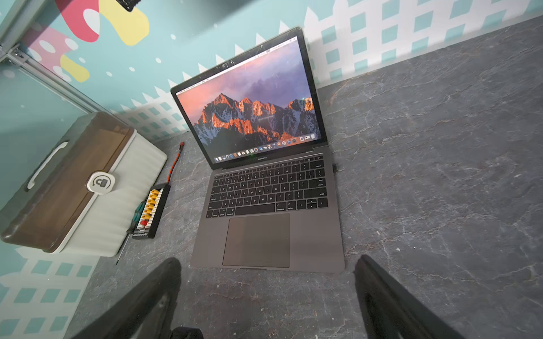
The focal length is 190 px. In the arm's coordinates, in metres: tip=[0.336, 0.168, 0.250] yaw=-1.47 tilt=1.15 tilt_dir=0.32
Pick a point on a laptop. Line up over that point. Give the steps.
Laptop: at (249, 107)
Spot straight below the gripper: (342, 300)
Gap right in the picture ≈ -0.101 m
Gap up in the picture ≈ 0.313 m
Picture right, in the arm's axes = (cos(yaw), sin(yaw)) = (cos(-1.47), sin(-1.47)) = (0.101, -0.995)
Picture up, in the arm's axes = (-sin(yaw), cos(yaw)) = (0.995, 0.101)
Move = gap right · picture right + gap up · picture up = -0.101 · (0.101, -0.995) + 0.313 · (0.995, 0.101) = (0.301, 0.132) m
Goal = tip + move = (0.336, 0.168) + (0.301, 0.132) = (0.637, 0.300) m
Length of the move = √(0.301² + 0.132²) = 0.329 m
Lined up already (within 0.02 m)? 0.329 ≥ 0.02, so no
